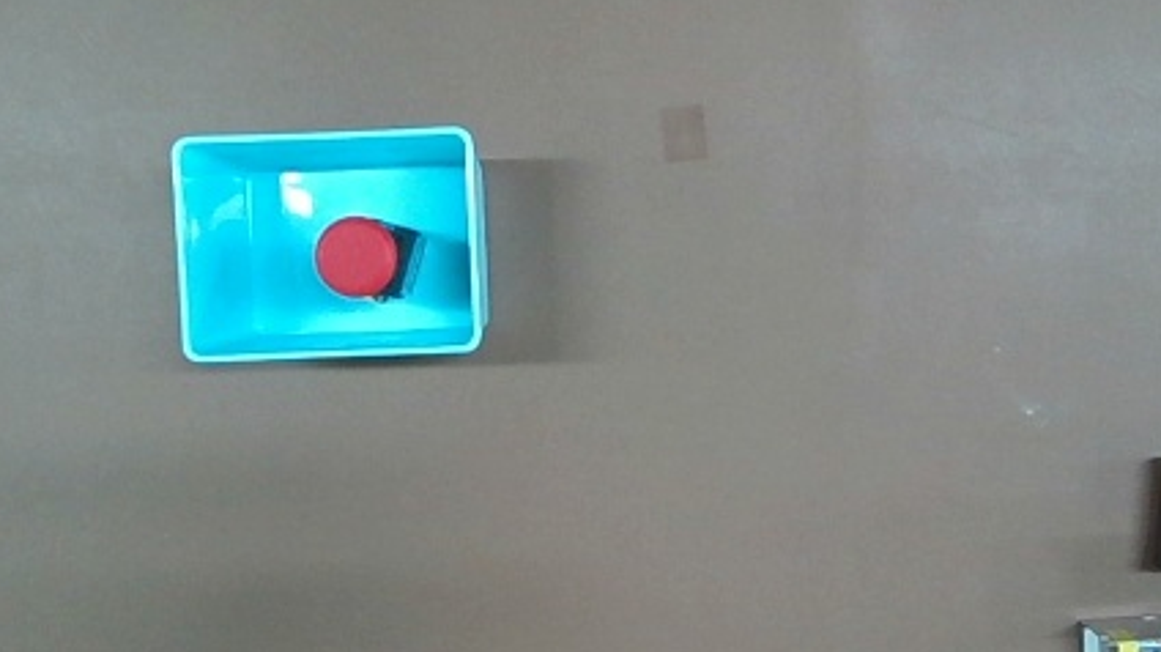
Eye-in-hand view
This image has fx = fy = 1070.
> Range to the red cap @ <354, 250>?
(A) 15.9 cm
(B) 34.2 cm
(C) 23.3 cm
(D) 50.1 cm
(D) 50.1 cm
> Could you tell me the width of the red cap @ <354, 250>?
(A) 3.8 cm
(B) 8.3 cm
(A) 3.8 cm
